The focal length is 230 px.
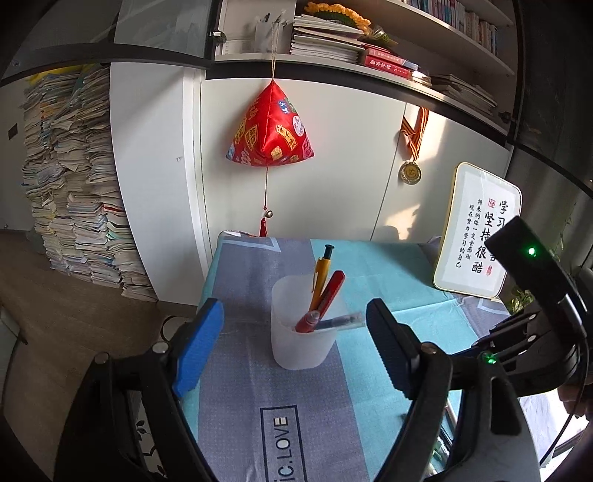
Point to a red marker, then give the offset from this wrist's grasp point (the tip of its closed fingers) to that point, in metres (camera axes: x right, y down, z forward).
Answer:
(308,323), offset (0.009, 0.032, 0.050)

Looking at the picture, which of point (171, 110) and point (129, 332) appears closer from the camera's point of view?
point (171, 110)

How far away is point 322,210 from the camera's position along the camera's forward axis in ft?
2.124

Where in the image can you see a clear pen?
[345, 321]

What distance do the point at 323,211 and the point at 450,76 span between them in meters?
0.668

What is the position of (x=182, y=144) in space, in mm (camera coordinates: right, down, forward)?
(-269, -228, 446)

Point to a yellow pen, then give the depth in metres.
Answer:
(321,274), 0.220 metres

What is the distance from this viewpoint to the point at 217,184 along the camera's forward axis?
0.579 metres

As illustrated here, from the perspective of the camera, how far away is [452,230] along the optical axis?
338 millimetres

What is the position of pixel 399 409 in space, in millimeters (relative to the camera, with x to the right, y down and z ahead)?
(118, 195, 191)

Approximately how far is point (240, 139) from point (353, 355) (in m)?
0.434

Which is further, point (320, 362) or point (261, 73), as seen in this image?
point (261, 73)

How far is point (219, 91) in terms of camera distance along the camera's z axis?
43.2 cm

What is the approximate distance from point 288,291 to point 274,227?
46.9 centimetres

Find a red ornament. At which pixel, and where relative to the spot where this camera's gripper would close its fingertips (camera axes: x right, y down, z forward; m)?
(271, 126), offset (-0.049, -0.248, 0.249)

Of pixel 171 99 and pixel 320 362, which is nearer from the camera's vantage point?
pixel 320 362

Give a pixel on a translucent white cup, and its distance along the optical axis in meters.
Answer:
(300, 345), 0.196 meters

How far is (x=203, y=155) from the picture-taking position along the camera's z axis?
1.726 feet

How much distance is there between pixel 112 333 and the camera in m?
0.657

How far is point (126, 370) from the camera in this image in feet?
0.184

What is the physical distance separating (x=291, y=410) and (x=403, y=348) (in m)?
0.188

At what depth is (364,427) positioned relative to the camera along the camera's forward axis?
0.176 metres

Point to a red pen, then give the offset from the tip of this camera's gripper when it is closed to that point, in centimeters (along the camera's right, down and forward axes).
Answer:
[332, 293], offset (3.3, 1.4, 8.3)
